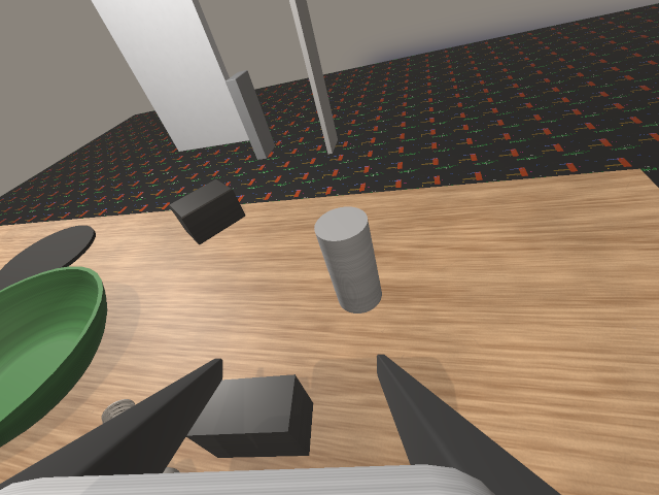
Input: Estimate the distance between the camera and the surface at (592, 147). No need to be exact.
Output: about 166cm
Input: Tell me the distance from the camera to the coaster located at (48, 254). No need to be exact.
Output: about 35cm
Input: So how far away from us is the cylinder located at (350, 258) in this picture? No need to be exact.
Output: about 17cm
